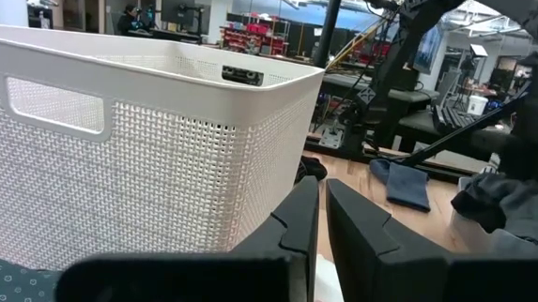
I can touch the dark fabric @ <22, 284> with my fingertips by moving 22.5 centimeters left, 13.5 centimeters down and 8.6 centimeters forward.
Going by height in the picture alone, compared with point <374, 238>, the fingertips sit higher.
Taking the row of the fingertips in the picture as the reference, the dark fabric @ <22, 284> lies below it.
